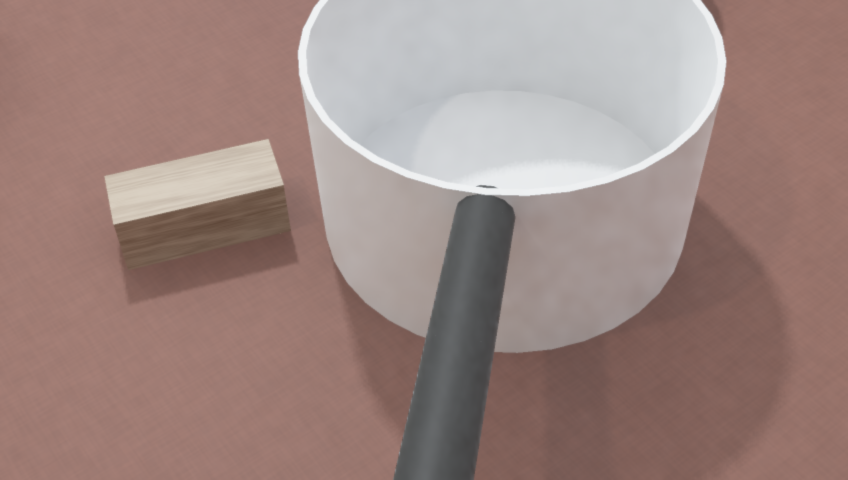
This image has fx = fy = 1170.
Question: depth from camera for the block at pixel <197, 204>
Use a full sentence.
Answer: The scene depth at the block at pixel <197, 204> is 50.6 cm.

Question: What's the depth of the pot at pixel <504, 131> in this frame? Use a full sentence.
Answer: The pot at pixel <504, 131> has a depth from the camera of 57.1 cm.

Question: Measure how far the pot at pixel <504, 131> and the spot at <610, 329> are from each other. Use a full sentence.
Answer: The pot at pixel <504, 131> and the spot at <610, 329> are 12.6 cm apart.

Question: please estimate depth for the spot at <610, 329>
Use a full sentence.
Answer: As far as I can tell, the spot at <610, 329> is 49.2 cm from the camera.

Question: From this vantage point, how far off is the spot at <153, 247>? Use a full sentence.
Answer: Looking through the camera, the spot at <153, 247> is about 51.6 cm away.

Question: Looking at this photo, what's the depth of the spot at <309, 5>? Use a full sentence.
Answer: The picture puts the spot at <309, 5> at a depth of 65.0 cm.

